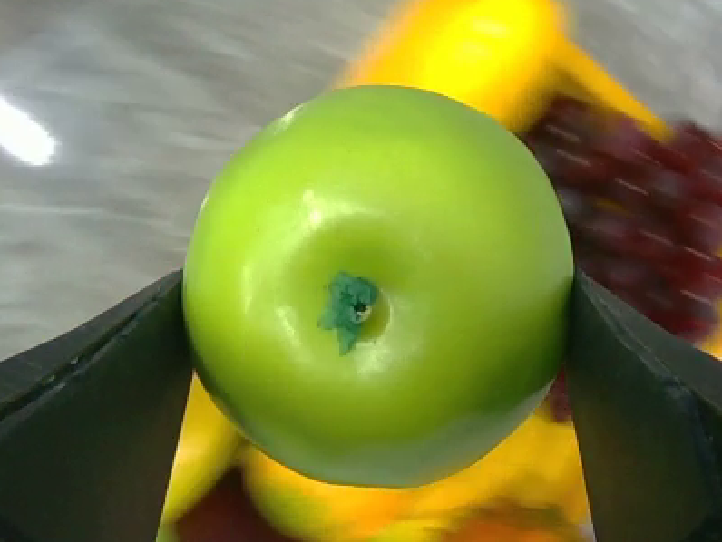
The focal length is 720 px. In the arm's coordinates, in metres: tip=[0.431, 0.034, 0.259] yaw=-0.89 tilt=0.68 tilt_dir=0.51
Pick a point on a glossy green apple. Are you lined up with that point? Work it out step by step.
Glossy green apple: pixel (378, 287)
Going straight down, the gripper lands at: (378, 289)
Error right in the picture ≈ -0.003 m
Error up in the picture ≈ 0.010 m
Picture right, in the arm's axes = (cos(yaw), sin(yaw)) = (cos(-0.89), sin(-0.89)) = (0.629, -0.777)
Picture up, in the arm's axes = (-sin(yaw), cos(yaw)) = (0.777, 0.629)
Move = error right × picture right + error up × picture up = -0.003 × (0.629, -0.777) + 0.010 × (0.777, 0.629) = (0.006, 0.009) m
Target = tip + move = (0.431, 0.034) + (0.006, 0.009) = (0.437, 0.043) m
Distance to move = √(0.006² + 0.009²) = 0.011 m
Lined up (within 0.02 m)? 0.011 < 0.02, so yes
